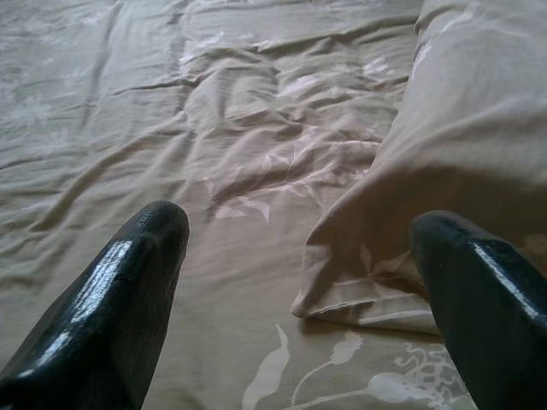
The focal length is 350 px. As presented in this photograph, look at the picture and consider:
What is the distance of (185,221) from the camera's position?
100 millimetres

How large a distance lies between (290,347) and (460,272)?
22.1cm

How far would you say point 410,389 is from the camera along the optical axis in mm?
249

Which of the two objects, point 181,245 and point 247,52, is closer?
point 181,245

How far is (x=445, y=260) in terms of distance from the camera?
8.2 centimetres

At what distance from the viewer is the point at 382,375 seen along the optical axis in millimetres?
256

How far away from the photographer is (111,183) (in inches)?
16.07

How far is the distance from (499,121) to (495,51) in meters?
0.138

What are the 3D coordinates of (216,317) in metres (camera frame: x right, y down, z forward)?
(-0.050, 0.095, 0.295)

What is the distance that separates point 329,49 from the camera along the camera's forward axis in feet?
1.947

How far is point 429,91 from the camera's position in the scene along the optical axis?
1.114 ft

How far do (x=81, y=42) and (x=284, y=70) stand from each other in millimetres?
420

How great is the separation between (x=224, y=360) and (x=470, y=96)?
309mm

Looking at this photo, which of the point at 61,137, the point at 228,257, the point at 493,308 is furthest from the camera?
the point at 61,137

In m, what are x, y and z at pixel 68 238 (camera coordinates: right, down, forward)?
(-0.217, 0.034, 0.359)

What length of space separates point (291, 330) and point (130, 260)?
0.777ft

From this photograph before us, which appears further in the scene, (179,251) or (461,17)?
(461,17)

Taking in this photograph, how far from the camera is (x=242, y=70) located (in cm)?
56.2

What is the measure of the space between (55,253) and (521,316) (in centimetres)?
39.4

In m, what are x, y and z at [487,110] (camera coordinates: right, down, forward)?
(0.175, -0.079, 0.280)

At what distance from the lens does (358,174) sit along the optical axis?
1.291ft

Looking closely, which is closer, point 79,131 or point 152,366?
point 152,366

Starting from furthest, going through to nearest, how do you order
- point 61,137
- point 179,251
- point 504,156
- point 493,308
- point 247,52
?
point 247,52
point 61,137
point 504,156
point 179,251
point 493,308
